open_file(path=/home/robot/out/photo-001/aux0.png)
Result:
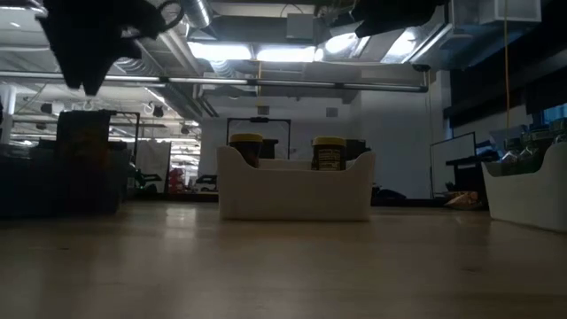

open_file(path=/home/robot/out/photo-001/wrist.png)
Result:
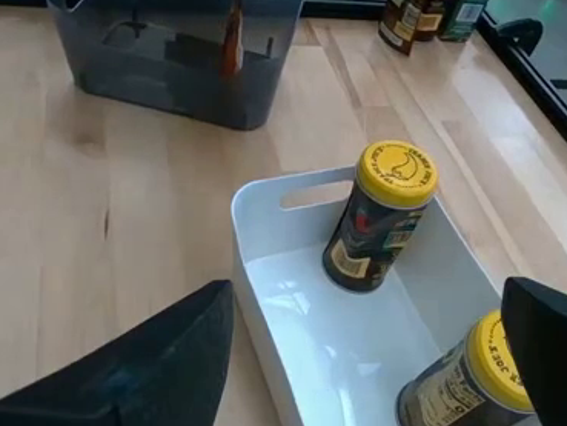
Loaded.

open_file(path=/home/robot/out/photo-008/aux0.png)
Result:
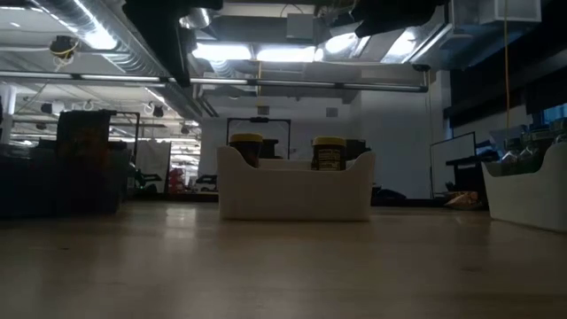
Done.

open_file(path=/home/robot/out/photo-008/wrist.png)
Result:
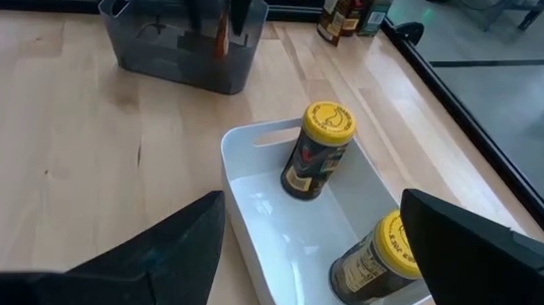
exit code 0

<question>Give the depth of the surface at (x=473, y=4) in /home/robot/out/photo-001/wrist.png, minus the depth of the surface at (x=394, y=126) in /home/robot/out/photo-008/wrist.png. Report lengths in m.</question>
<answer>0.103 m</answer>
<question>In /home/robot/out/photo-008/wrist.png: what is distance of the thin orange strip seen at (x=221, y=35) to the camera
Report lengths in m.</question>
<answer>roughly 0.408 m</answer>
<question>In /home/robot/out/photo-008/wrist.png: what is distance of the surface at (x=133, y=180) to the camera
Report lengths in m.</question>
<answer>roughly 0.347 m</answer>
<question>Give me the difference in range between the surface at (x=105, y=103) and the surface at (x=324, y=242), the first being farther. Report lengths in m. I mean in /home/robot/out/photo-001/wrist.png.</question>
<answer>roughly 0.072 m</answer>
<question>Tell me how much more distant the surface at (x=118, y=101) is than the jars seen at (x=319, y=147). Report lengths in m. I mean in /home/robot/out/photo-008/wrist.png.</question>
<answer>roughly 0.106 m</answer>
